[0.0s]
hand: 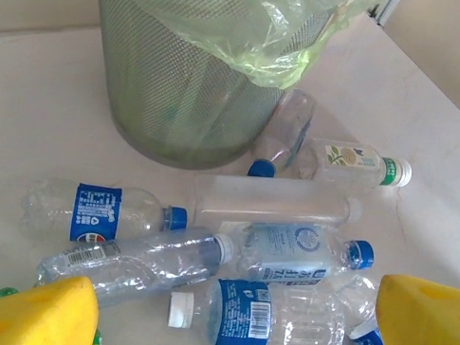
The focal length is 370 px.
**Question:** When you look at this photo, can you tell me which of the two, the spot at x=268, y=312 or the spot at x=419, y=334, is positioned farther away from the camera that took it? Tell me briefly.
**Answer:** Looks like the spot at x=268, y=312.

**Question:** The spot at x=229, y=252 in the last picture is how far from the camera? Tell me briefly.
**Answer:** 37.6 centimetres, roughly.

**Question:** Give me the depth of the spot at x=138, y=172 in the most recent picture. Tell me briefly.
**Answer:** 45.2 centimetres.

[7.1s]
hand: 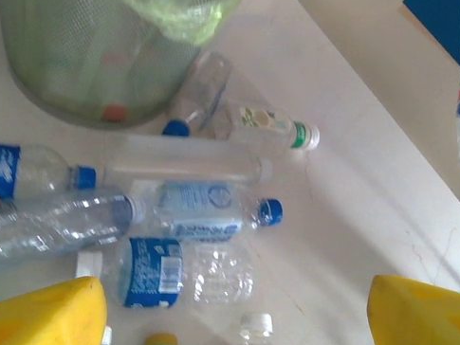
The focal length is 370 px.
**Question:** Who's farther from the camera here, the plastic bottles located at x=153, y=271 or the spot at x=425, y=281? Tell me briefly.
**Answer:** The spot at x=425, y=281 is deeper.

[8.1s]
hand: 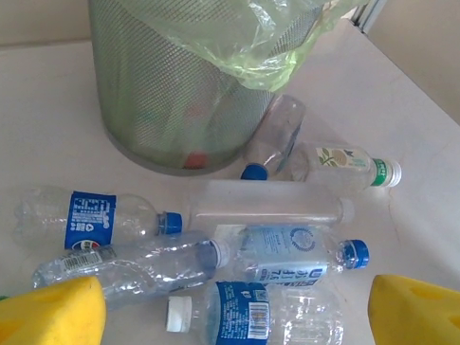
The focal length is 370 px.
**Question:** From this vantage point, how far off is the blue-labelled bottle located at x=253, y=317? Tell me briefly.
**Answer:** Maybe 32.7 centimetres.

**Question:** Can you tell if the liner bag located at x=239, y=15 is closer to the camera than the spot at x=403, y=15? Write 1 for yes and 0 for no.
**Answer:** 1

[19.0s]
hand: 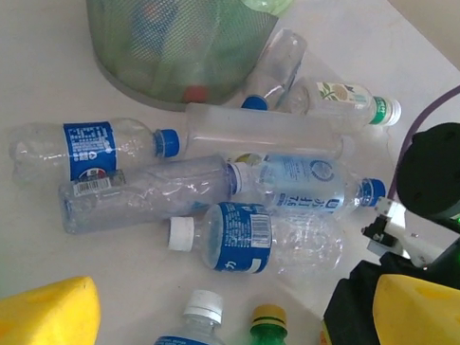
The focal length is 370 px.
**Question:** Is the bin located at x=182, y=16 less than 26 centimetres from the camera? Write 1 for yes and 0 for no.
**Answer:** 0

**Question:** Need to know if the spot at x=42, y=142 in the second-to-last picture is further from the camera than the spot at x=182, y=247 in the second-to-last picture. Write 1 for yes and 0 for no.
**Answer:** 1

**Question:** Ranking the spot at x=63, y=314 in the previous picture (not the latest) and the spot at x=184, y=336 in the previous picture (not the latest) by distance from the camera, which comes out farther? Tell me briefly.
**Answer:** Farther: the spot at x=184, y=336 in the previous picture (not the latest)

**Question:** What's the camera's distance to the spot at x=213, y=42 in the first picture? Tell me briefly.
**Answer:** Its depth is about 28.4 centimetres.

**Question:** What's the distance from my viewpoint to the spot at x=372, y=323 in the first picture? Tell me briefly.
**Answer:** Roughly 36.2 centimetres from the viewpoint.

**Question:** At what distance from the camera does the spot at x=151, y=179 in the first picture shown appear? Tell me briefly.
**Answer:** About 45.1 centimetres.

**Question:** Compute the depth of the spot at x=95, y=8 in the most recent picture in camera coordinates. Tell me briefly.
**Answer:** 38.3 centimetres.

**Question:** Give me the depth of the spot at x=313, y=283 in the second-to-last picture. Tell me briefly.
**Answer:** That's 42.3 centimetres.

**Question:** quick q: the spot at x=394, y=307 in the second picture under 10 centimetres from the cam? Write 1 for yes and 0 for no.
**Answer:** 1

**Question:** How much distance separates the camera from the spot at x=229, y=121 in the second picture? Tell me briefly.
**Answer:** About 46.4 centimetres from the camera.

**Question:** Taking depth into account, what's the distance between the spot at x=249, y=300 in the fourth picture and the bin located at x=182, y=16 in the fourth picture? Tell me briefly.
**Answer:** Around 27.0 centimetres, point to point.

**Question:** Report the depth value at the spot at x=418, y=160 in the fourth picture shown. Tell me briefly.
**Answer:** 21.9 centimetres, roughly.

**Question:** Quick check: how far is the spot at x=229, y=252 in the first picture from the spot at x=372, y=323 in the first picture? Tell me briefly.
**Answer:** About 15.3 centimetres, straight-line.

